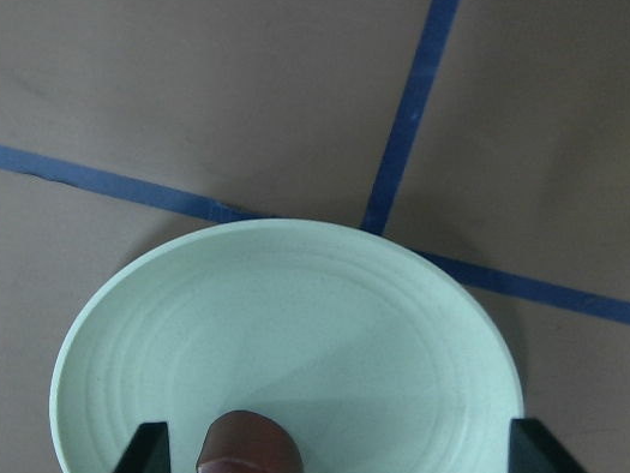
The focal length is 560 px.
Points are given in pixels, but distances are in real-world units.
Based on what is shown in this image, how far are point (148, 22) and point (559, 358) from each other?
22.4 centimetres

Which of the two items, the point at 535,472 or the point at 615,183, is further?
the point at 615,183

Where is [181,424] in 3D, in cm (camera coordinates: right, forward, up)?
(-6.3, 26.1, -8.9)

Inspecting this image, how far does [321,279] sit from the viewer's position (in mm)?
237

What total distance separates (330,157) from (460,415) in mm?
132

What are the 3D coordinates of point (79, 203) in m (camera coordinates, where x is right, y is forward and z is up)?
(-0.098, 0.227, 0.014)

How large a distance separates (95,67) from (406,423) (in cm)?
20.5

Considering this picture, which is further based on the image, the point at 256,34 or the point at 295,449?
the point at 295,449

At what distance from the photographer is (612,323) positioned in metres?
0.248

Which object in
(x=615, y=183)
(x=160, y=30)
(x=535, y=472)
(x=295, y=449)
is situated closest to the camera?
(x=535, y=472)

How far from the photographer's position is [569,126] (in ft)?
0.719

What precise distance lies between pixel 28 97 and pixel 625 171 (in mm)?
238

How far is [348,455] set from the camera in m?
0.267

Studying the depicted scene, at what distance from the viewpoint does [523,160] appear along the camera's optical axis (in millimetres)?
223

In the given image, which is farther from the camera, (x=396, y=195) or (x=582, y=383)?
(x=582, y=383)

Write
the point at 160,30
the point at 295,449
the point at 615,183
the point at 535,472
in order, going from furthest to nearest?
the point at 295,449 → the point at 615,183 → the point at 160,30 → the point at 535,472

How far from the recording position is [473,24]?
0.677ft

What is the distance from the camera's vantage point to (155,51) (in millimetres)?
208

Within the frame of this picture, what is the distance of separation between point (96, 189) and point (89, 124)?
0.087 ft

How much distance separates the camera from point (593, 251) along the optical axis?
0.776 feet

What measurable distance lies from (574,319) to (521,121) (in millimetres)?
92

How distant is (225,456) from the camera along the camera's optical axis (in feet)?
0.745

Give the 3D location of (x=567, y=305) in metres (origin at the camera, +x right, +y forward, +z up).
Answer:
(0.109, 0.245, -0.030)
